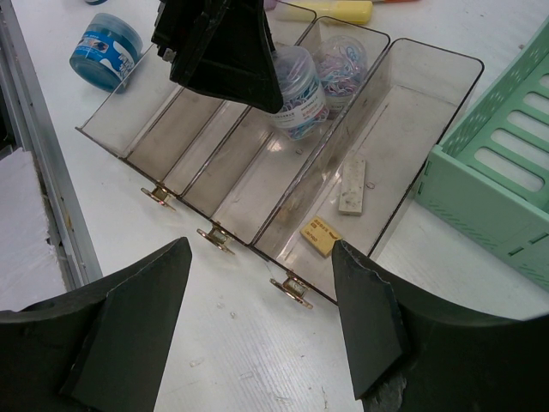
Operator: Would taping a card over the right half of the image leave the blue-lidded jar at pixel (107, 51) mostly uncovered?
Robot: yes
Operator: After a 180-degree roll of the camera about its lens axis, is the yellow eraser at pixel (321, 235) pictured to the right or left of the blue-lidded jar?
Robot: left
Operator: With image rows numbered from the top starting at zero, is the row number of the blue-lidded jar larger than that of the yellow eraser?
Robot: no
